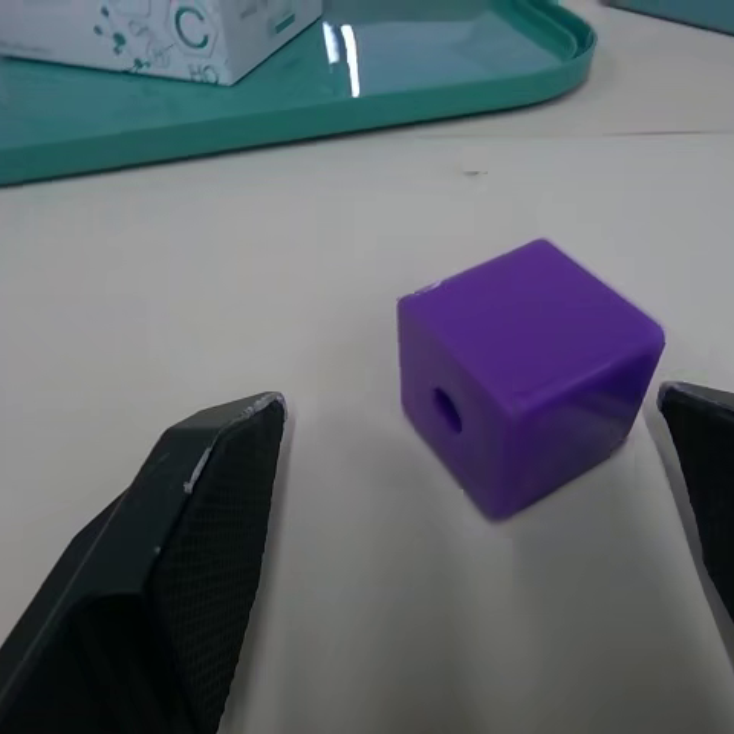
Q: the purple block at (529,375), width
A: 4.1 centimeters.
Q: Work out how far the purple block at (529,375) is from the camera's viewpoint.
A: 8.3 centimeters.
